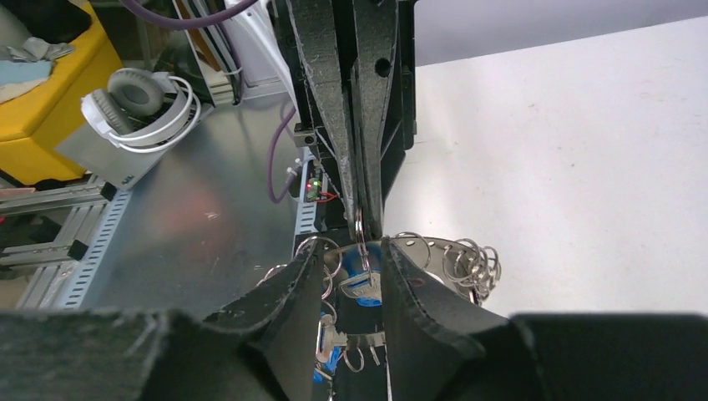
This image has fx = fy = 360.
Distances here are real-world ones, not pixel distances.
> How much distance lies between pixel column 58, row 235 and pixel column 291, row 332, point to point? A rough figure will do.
Between pixel column 58, row 235 and pixel column 291, row 332, the distance is 77 centimetres.
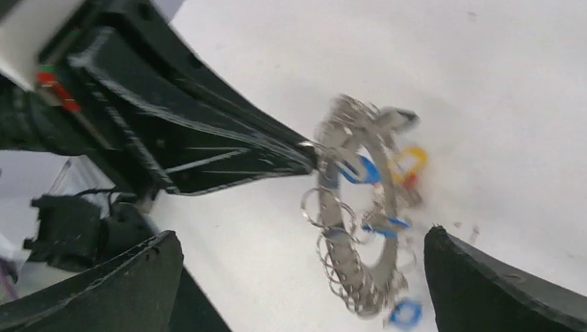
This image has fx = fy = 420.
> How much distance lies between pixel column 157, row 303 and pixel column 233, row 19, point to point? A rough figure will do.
Between pixel column 157, row 303 and pixel column 233, row 19, the distance is 56 centimetres.
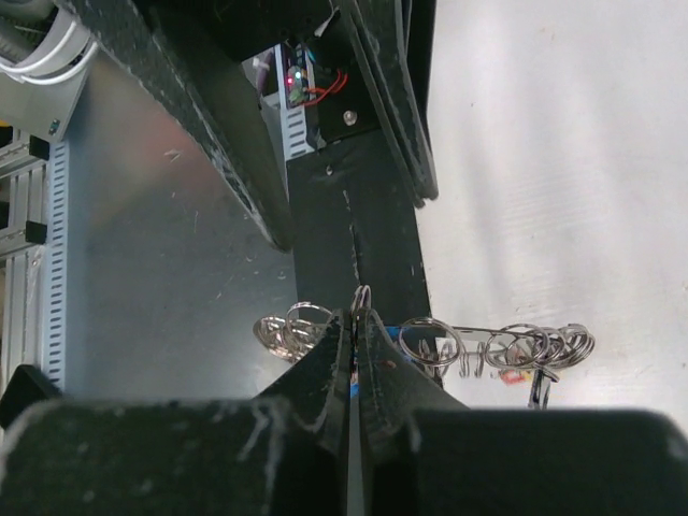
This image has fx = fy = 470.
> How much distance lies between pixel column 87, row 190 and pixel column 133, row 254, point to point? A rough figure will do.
Between pixel column 87, row 190 and pixel column 133, row 254, the distance is 13 centimetres.
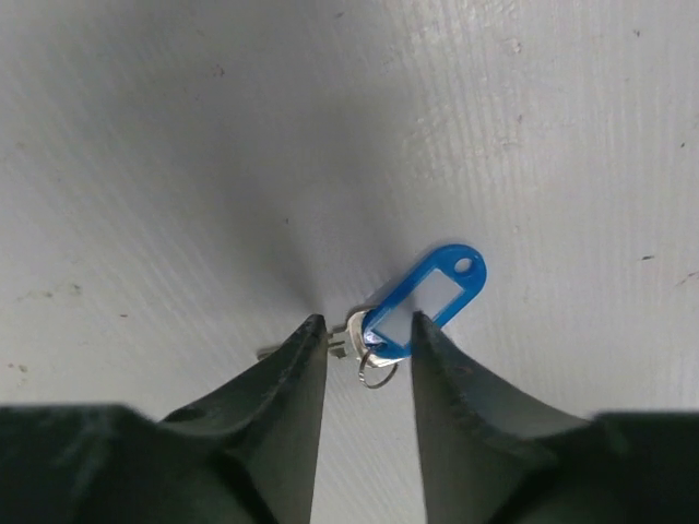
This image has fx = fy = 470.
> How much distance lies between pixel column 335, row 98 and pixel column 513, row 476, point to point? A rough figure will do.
Between pixel column 335, row 98 and pixel column 513, row 476, the distance is 10 centimetres.
